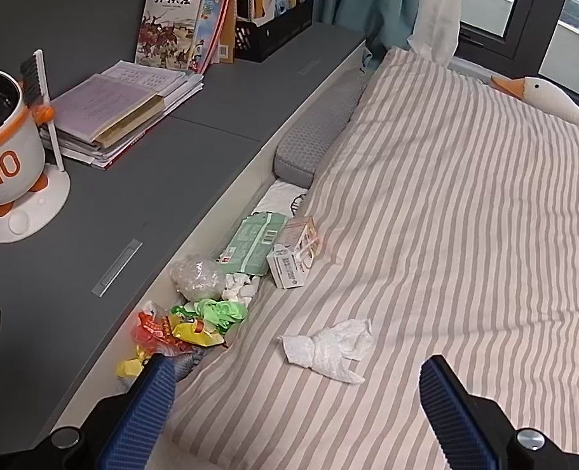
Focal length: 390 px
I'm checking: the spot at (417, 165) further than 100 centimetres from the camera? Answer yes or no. no
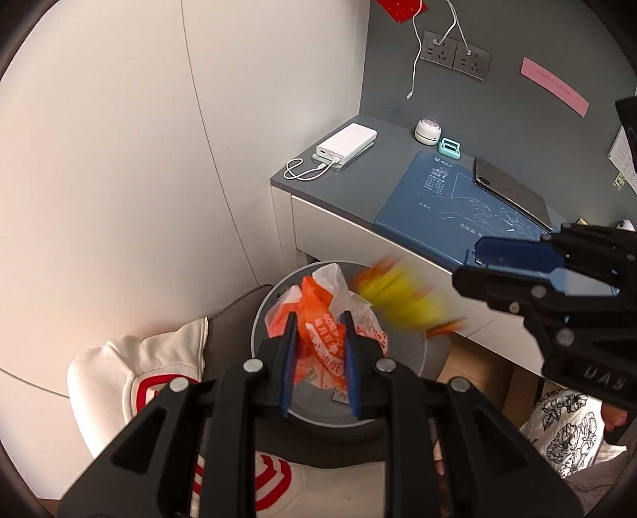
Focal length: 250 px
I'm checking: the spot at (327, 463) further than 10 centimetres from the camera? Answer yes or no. yes
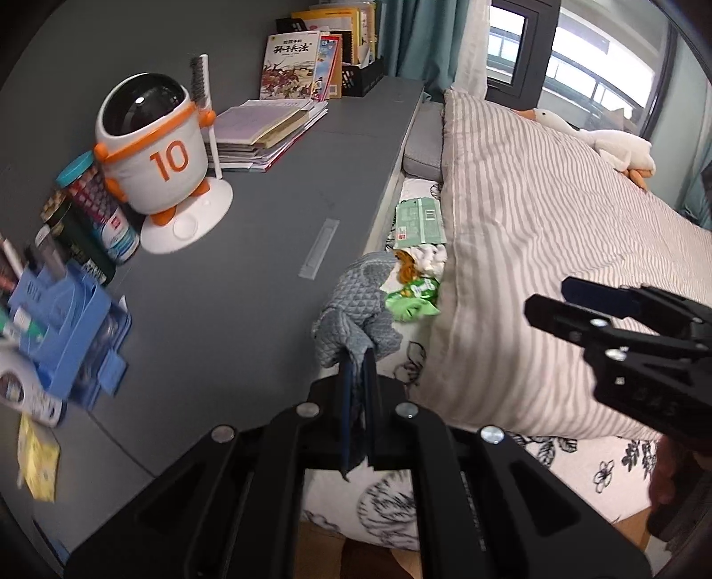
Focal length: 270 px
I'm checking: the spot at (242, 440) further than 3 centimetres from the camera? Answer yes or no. yes
